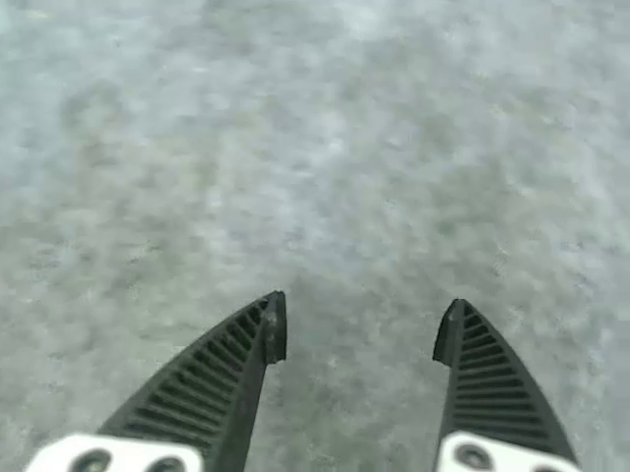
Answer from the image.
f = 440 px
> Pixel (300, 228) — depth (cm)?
Around 14.0 centimeters.
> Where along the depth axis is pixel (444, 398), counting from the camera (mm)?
146 millimeters or so.
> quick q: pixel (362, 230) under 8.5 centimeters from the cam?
no
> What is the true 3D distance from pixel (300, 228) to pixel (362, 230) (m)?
Looks like 0.020 meters.
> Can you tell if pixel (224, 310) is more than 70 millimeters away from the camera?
yes
